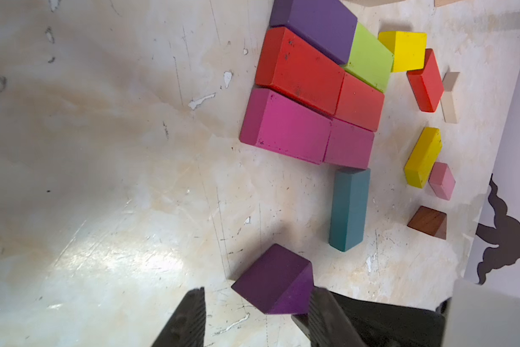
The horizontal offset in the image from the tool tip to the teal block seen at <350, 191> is 3.0 inches right.
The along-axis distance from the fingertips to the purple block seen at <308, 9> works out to 4.2 inches.
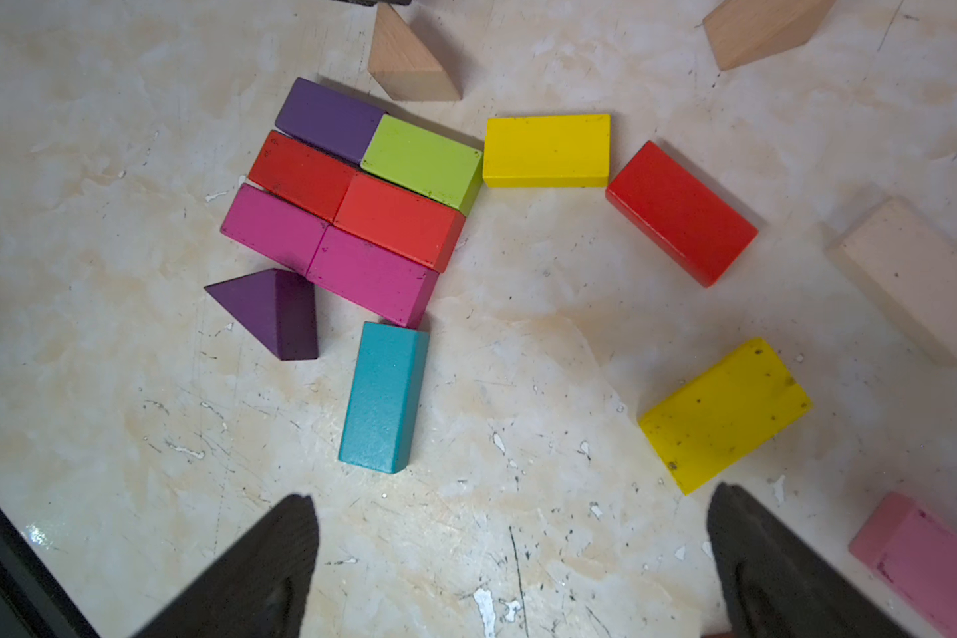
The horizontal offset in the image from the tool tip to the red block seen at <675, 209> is 2.8 inches right.
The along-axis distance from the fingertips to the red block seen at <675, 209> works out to 4.9 inches.
